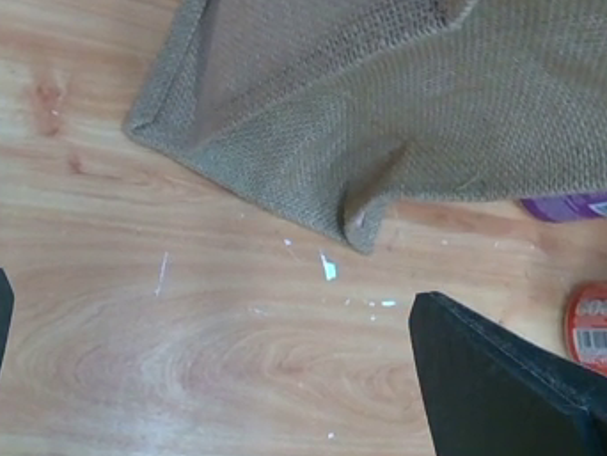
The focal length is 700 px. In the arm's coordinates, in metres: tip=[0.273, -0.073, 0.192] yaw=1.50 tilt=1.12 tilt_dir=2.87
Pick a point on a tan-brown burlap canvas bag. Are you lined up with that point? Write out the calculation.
Tan-brown burlap canvas bag: pixel (439, 9)
Going straight down, the gripper lands at: (60, 328)
Error right in the image ≈ 0.070 m
Error up in the image ≈ 0.085 m
Image right, in the arm's axes = (cos(yaw), sin(yaw)) = (cos(1.50), sin(1.50)) = (0.071, 0.997)
Image up, in the arm's axes = (-sin(yaw), cos(yaw)) = (-0.997, 0.071)
Move = error right × image right + error up × image up = 0.070 × (0.071, 0.997) + 0.085 × (-0.997, 0.071) = (-0.080, 0.076) m
Goal = tip + move = (0.273, -0.073) + (-0.080, 0.076) = (0.193, 0.003) m
Length of the move = √((-0.080)² + 0.076²) = 0.110 m
Lined up (within 0.02 m)? 0.110 ≥ 0.02, so no
